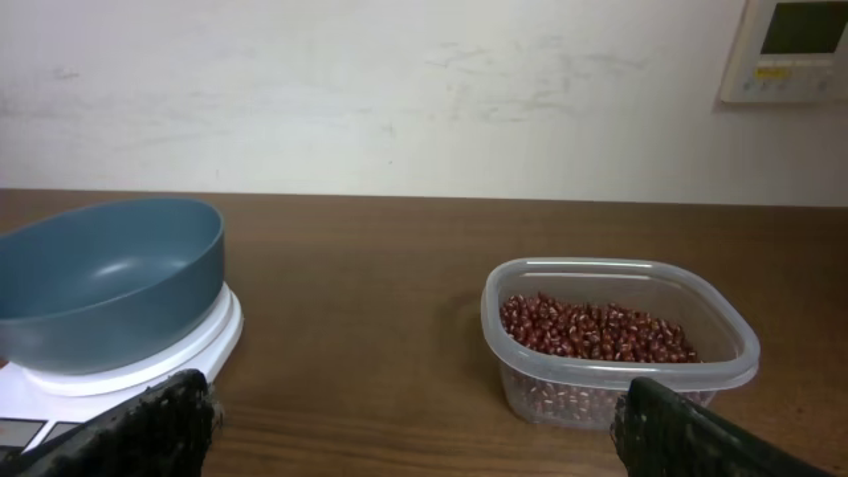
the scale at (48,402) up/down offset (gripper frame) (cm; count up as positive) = -15
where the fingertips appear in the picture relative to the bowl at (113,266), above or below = below
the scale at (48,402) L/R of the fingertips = left
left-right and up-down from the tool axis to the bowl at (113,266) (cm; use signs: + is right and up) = -27, -11
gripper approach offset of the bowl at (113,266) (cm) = 25
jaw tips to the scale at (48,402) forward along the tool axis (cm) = 14
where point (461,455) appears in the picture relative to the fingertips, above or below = below
